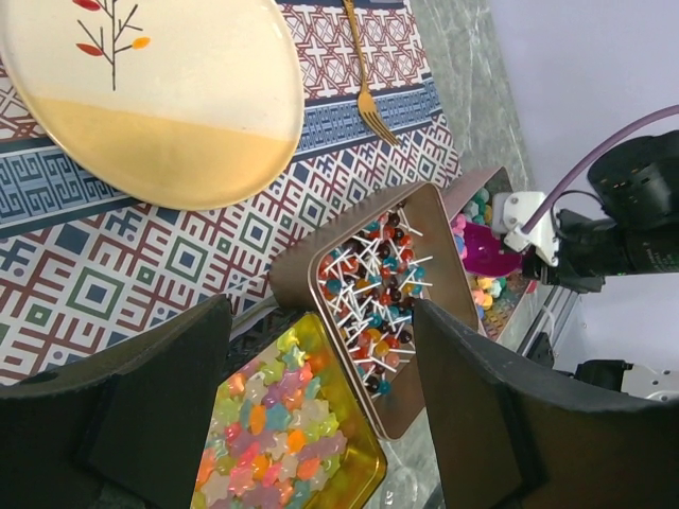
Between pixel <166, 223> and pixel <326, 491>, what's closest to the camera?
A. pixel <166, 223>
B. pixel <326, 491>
A
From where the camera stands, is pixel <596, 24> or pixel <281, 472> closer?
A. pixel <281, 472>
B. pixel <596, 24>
A
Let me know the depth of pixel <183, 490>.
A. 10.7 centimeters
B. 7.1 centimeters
A
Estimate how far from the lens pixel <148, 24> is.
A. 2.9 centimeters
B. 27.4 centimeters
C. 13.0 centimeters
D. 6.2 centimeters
B
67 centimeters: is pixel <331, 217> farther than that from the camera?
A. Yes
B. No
B
